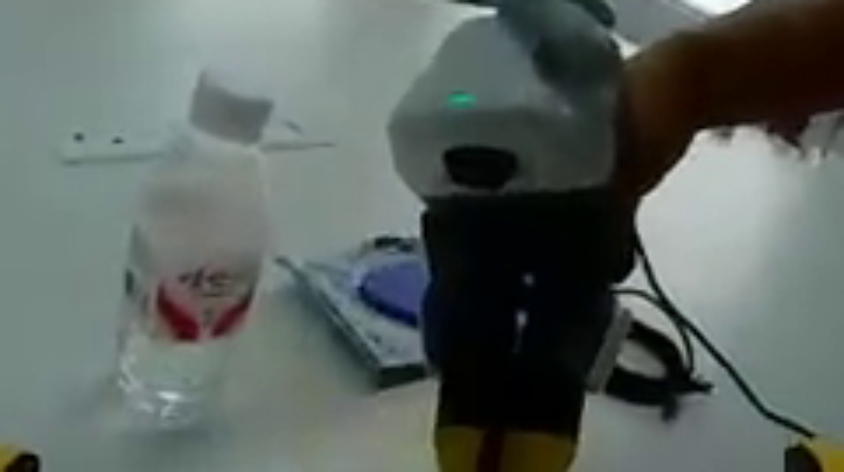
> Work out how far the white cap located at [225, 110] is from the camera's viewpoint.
0.281m
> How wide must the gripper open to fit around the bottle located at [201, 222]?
0.056m
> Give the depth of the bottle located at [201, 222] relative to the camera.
0.289m
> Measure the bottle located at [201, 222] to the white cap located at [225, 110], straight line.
0.048m
